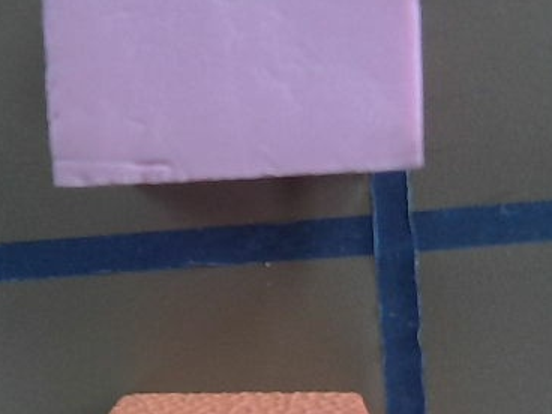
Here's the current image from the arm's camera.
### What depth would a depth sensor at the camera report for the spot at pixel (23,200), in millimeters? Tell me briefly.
Looks like 172 millimeters.

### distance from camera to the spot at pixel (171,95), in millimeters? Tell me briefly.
Depth: 114 millimeters.

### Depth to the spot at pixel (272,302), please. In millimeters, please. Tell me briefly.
Looks like 174 millimeters.

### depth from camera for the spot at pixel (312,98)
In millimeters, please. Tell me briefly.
114 millimeters or so.

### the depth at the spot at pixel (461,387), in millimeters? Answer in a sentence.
I'd say 176 millimeters.

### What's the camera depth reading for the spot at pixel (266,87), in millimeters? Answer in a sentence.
The depth is 114 millimeters.

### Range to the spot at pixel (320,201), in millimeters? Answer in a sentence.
I'd say 173 millimeters.

